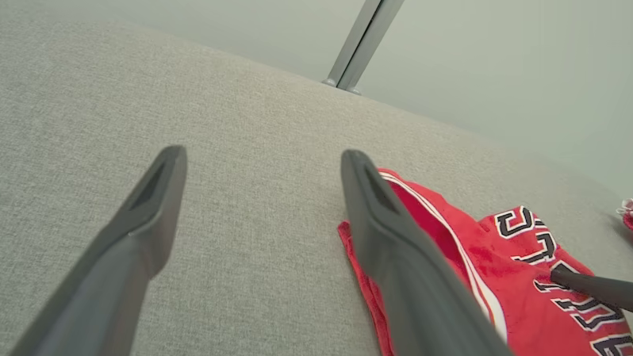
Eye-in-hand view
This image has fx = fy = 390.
range to the point at x=98, y=211 - 22.9 cm
range to the point at x=288, y=253 - 27.6 cm
range to the point at x=228, y=256 - 25.2 cm
range to the point at x=157, y=46 - 41.9 cm
range to the point at x=410, y=28 - 86.5 cm
range to the point at x=443, y=56 - 91.7 cm
the point at x=374, y=354 camera range - 25.7 cm
